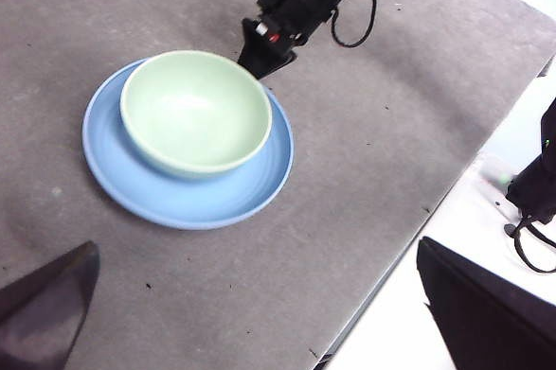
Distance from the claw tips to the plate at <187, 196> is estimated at 30.8 cm.
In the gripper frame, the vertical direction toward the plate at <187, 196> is down.
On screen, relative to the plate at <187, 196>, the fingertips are lower.
